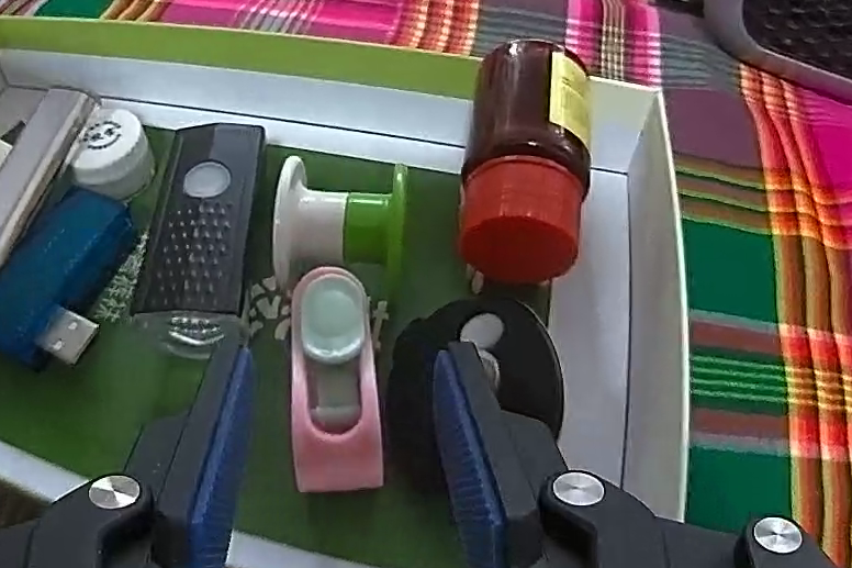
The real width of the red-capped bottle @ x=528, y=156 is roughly 3 centimetres.
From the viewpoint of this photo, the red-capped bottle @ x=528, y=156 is 14 centimetres away.
